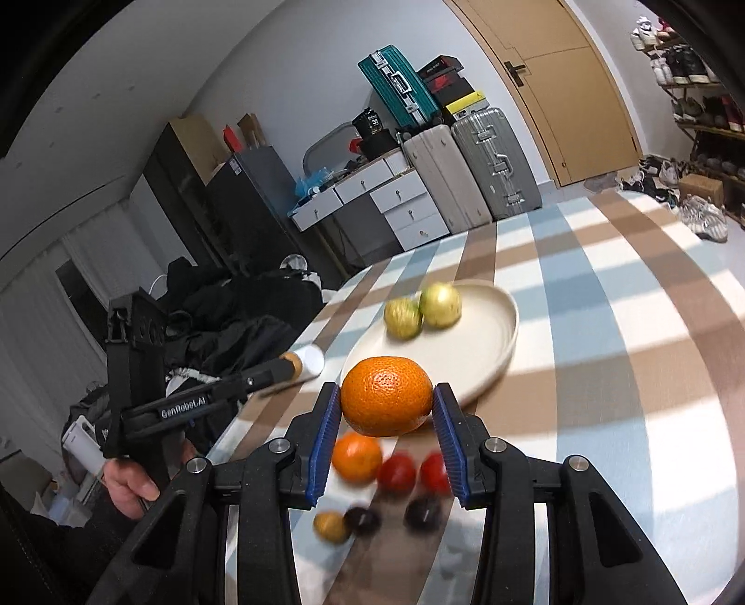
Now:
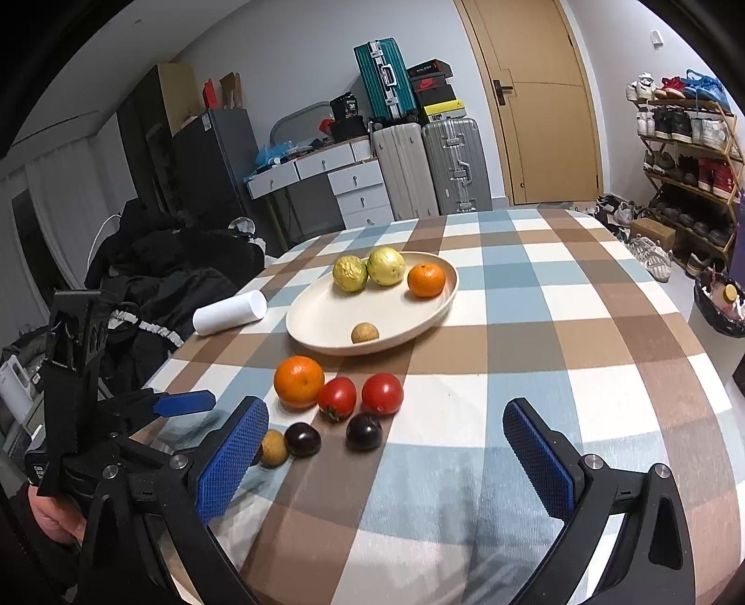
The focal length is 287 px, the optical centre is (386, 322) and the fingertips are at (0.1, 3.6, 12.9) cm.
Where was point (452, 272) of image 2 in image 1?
[510, 303]
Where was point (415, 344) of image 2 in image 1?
[478, 402]
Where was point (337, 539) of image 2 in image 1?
out of view
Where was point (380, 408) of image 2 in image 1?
[439, 491]
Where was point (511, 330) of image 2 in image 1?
[582, 370]
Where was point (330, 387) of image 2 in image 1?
[387, 468]
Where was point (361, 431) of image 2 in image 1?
[419, 517]
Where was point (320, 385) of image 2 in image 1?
[377, 463]
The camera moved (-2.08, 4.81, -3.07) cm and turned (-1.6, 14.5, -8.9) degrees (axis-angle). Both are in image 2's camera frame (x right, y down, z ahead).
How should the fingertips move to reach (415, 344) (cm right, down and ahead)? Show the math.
In image 1: (478, 402)
Lens distortion: too large to triangulate
Depth: about 28.7 cm
Right of the camera = (x - centre x) * depth / focal length = (415 - 386) * 28.7 / 287 = 2.9 cm
Down from the camera = (y - centre y) * depth / focal length = (344 - 322) * 28.7 / 287 = 2.2 cm
Offset = (right, down, depth) - fingertips = (2.9, 2.2, 28.7) - (0.1, 3.6, 12.9) = (2.8, -1.4, 15.8) cm
Is that point where the fingertips would close? no
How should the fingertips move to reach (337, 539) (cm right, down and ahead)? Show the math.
In image 1: out of view, so can't triangulate
Depth: about 14.3 cm
Right of the camera: about -3.1 cm
Down from the camera: about 13.9 cm
Offset = (right, down, depth) - fingertips = (-3.1, 13.9, 14.3) - (0.1, 3.6, 12.9) = (-3.2, 10.3, 1.4) cm
Is that point where the fingertips would close? no
